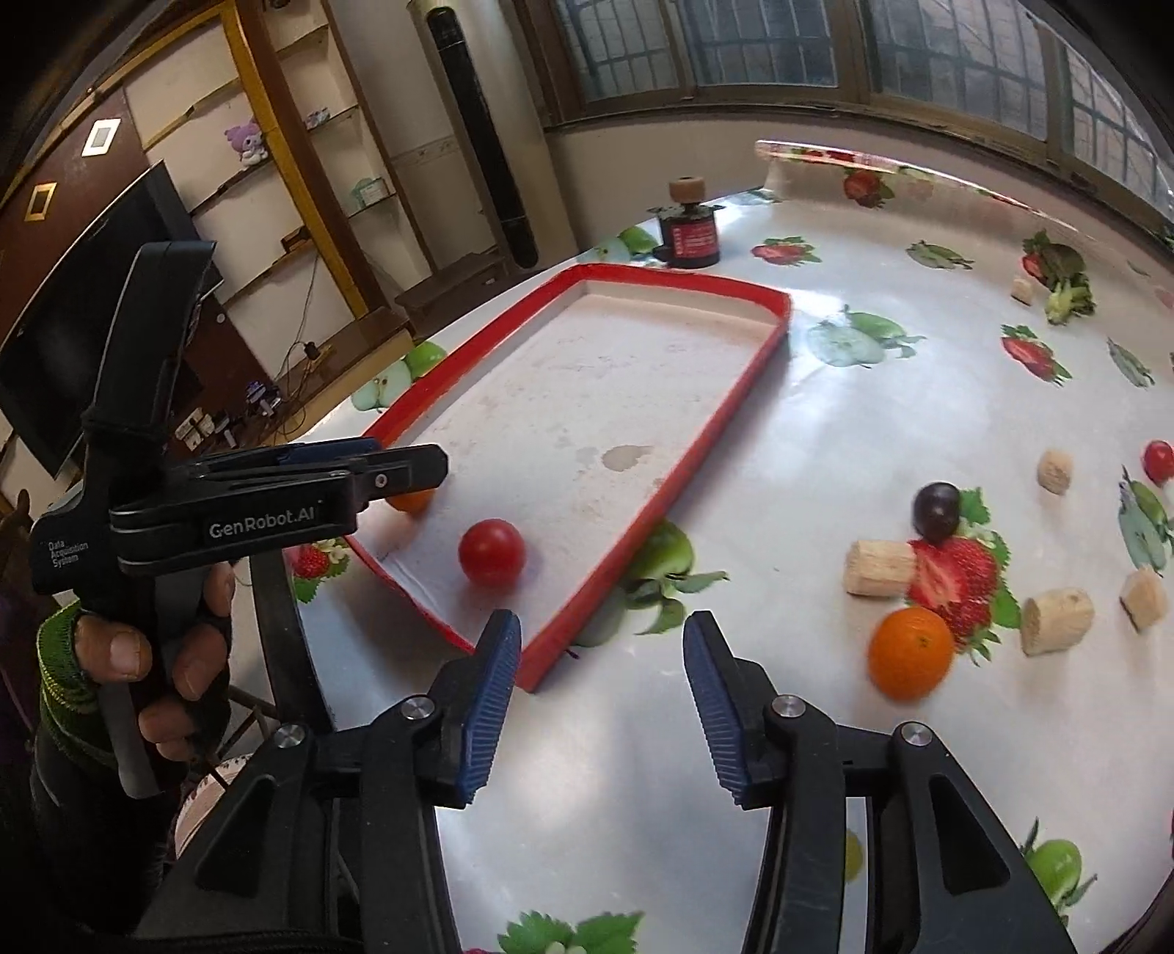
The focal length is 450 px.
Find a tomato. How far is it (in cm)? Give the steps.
Position in the image: (491, 551)
Edge pixels: (491, 519), (491, 587)
Apparent size = 587 − 519 = 68 px
Real size ≈ 3.1 cm
Depth = focal length × real size / apparent size = 450 × 3.1 / 68 = 20.5 cm
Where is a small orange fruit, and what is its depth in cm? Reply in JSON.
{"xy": [910, 650], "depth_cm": 12.5}
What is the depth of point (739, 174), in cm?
119.1
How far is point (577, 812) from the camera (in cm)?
14.5
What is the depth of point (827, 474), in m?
0.213
